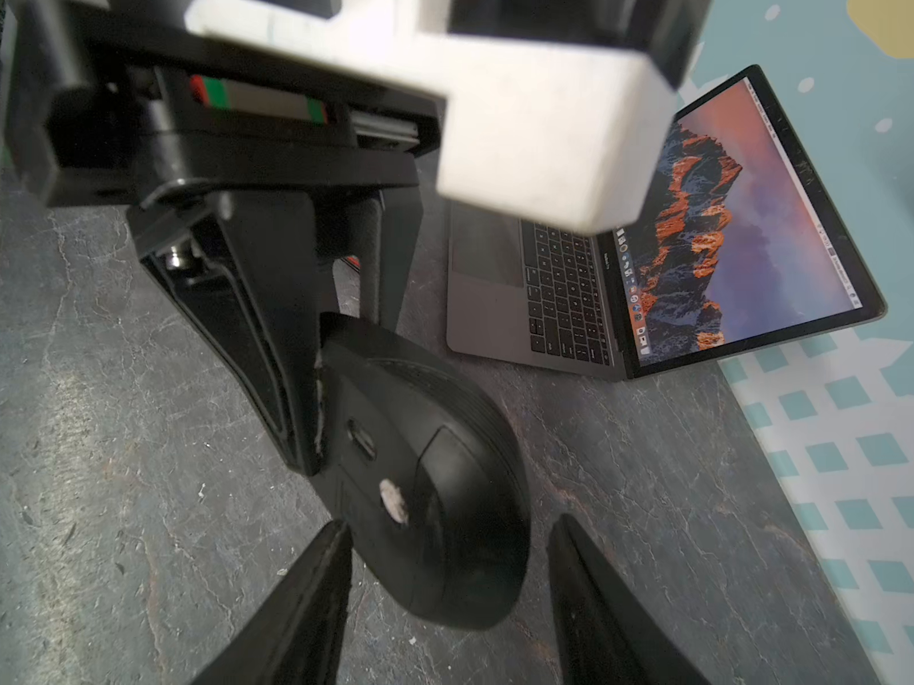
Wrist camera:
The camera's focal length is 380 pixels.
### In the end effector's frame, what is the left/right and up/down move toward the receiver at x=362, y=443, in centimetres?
2.3cm to the left / 2.1cm up

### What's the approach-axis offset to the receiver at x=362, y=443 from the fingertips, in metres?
approx. 0.013m

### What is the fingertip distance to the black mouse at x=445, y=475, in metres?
approx. 0.028m

